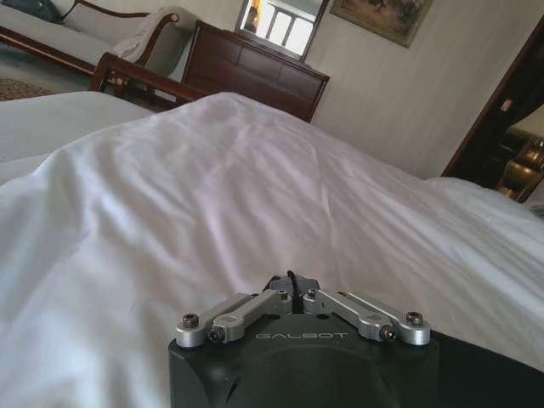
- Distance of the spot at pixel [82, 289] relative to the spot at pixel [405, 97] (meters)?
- 3.532 meters
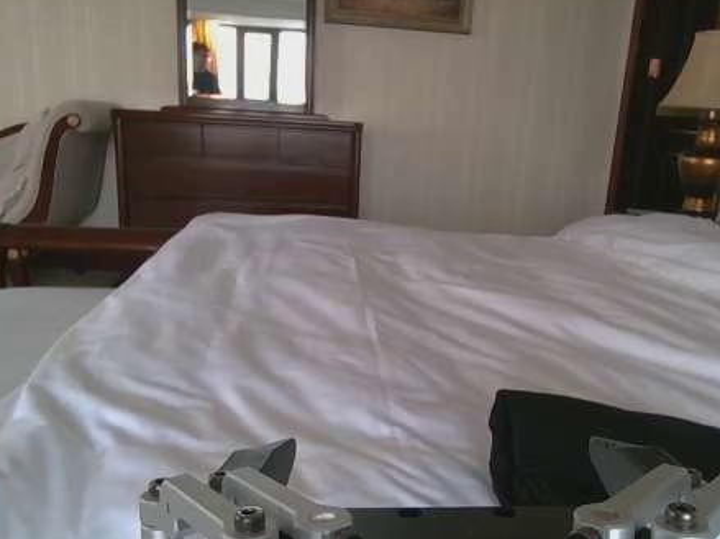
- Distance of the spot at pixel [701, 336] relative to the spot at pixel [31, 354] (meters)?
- 1.161 meters
